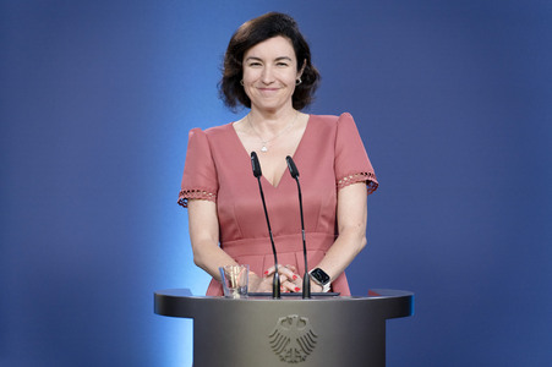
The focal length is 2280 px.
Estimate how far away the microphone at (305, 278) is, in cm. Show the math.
Edges: (291, 156), (308, 298)
True span across the view ≈ 32.0 cm
Span in the image = sqrt((308 - 291)^2 + (298 - 156)^2) = 143 px
Depth = focal length * true span / span in the image = 2280 * 32.0 / 143 = 510.2 cm
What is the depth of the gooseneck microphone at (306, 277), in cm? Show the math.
Edges: (291, 156), (308, 298)
True span across the view ≈ 32.0 cm
Span in the image = sqrt((308 - 291)^2 + (298 - 156)^2) = 143 px
Depth = focal length * true span / span in the image = 2280 * 32.0 / 143 = 510.2 cm
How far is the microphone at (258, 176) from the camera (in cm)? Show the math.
Edges: (254, 152), (277, 298)
True span across the view ≈ 33.2 cm
Span in the image = sqrt((277 - 254)^2 + (298 - 152)^2) = 148 px
Depth = focal length * true span / span in the image = 2280 * 33.2 / 148 = 511.5 cm
